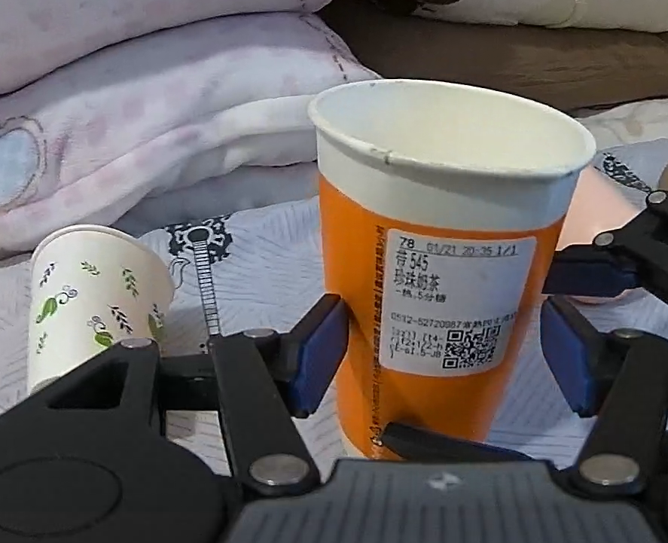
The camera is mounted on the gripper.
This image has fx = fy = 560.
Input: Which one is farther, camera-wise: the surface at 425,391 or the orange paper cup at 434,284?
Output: That would be the surface at 425,391.
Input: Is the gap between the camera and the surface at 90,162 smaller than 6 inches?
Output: no
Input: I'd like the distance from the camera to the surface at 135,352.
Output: It's about 3.9 inches away.
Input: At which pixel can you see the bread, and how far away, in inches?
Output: No bread in view, so I can't say.
